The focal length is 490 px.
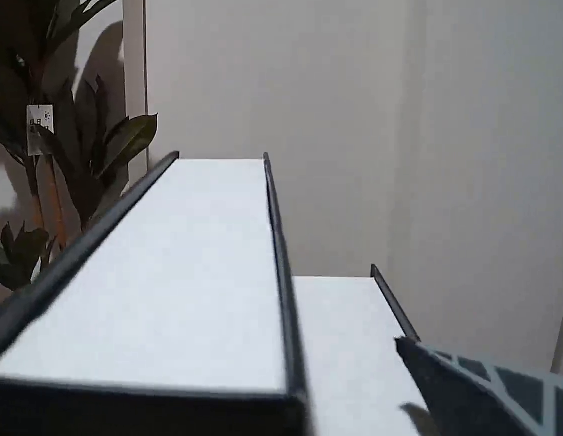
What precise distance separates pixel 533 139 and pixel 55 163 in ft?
4.290

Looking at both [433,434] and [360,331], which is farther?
[360,331]

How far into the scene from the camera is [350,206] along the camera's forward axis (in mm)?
1557

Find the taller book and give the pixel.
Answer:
(159,274)

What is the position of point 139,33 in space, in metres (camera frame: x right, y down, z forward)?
(-0.413, -0.546, 1.379)

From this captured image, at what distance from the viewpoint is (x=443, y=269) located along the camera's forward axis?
140.3cm

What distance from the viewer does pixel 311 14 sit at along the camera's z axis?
1414mm

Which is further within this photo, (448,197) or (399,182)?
(399,182)

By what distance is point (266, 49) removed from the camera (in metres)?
1.445

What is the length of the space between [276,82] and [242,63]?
0.119 metres

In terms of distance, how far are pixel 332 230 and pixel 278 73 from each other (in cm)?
52.5

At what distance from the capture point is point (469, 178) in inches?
52.61

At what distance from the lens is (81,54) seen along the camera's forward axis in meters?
1.265

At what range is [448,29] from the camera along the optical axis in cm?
124.0

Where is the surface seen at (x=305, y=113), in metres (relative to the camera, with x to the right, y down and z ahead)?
(0.076, -0.323, 1.490)

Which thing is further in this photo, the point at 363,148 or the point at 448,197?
the point at 363,148

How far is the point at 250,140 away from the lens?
4.976ft

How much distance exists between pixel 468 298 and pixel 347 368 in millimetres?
1406
